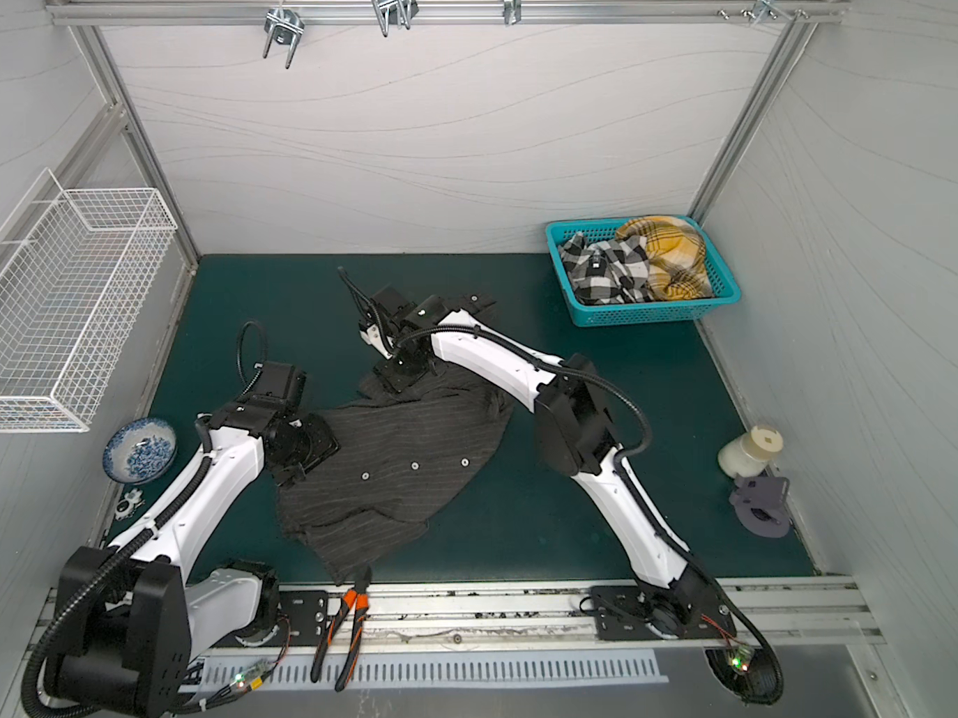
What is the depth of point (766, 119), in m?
0.978
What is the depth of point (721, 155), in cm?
107.0
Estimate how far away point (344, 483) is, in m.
0.872
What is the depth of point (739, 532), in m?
0.838
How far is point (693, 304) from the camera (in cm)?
105.3
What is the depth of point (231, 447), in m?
0.559
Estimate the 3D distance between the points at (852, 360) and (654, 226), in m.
0.452
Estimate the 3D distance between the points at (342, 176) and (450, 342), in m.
0.559
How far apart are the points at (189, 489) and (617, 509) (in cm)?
49.4
